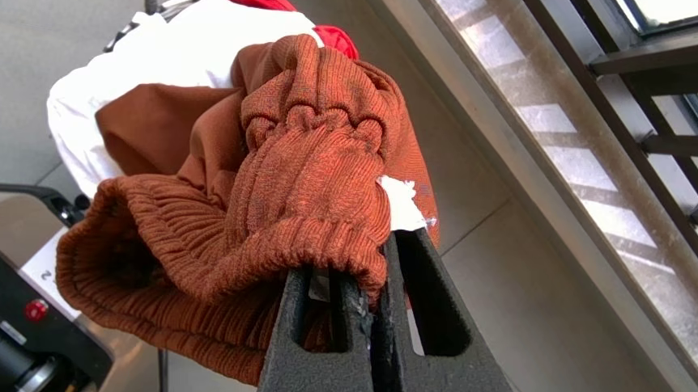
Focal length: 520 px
**From where the camera stands, is the spot at pixel 466,203 or the spot at pixel 27,152 closer?**
That's the spot at pixel 27,152.

**Would the spot at pixel 559,274 be farther from the viewpoint than the spot at pixel 676,51? Reply YES or NO.**
YES

**What's the depth to the spot at pixel 180,385 (meters)?**
1.088 m, roughly.

**depth from camera for the spot at pixel 416,27
Answer in meters.**
The spot at pixel 416,27 sits about 0.862 m away.

